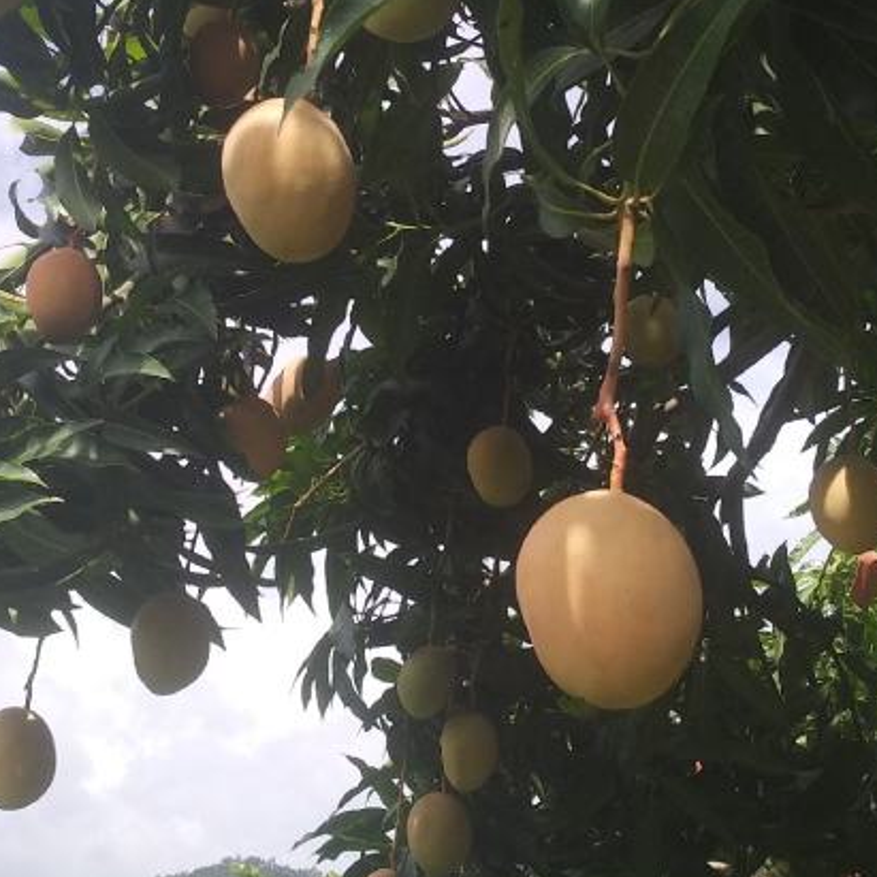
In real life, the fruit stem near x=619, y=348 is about 0.17 m long.
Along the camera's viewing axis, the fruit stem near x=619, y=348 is 1.45 m out.
